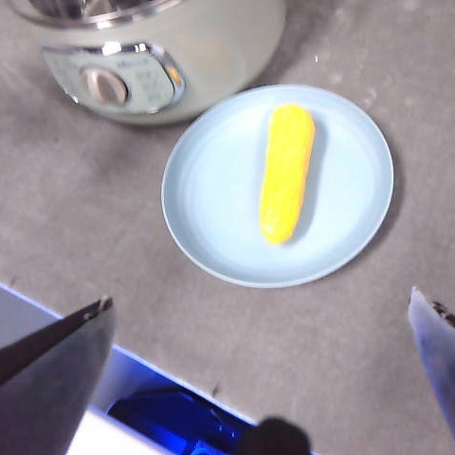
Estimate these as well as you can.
How should the jaws travel relative to themselves to get to the corn at x=292, y=125?
[1] right 0.9 inches / up 0.8 inches / forward 10.1 inches [2] left 0.9 inches / down 0.8 inches / forward 10.1 inches [3] left 0.9 inches / up 0.8 inches / forward 10.1 inches [4] right 0.9 inches / down 0.8 inches / forward 10.1 inches

1

Quick one: gripper-relative move to the knob at x=104, y=85, all three components?
[1] right 5.4 inches / up 2.0 inches / forward 10.5 inches [2] left 5.4 inches / up 2.0 inches / forward 10.5 inches [3] left 5.4 inches / down 2.0 inches / forward 10.5 inches [4] right 5.4 inches / down 2.0 inches / forward 10.5 inches

2

Quick one: depth of the plate at x=214, y=170?
[1] 7.3 inches [2] 15.9 inches

2

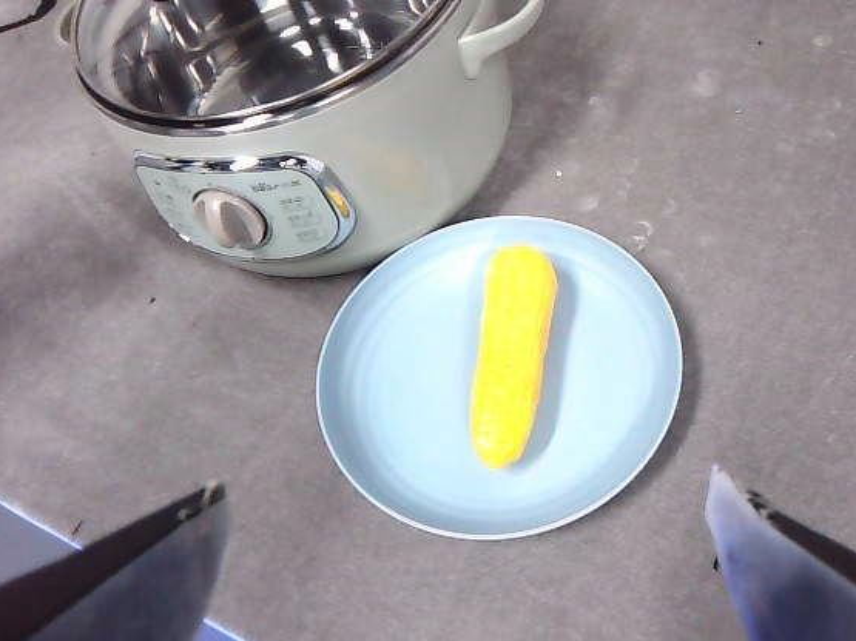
How should the jaws travel relative to themselves to get to the knob at x=225, y=214?
[1] right 5.3 inches / up 0.5 inches / forward 10.5 inches [2] left 5.3 inches / up 0.5 inches / forward 10.5 inches

2

Quick one: gripper-relative move to the lid at x=184, y=62, all three components?
[1] right 7.5 inches / up 3.7 inches / forward 15.0 inches [2] right 7.5 inches / down 3.7 inches / forward 15.0 inches [3] left 7.5 inches / down 3.7 inches / forward 15.0 inches [4] left 7.5 inches / up 3.7 inches / forward 15.0 inches

4

Quick one: depth of the corn at x=520, y=278?
[1] 15.0 inches [2] 10.2 inches

1

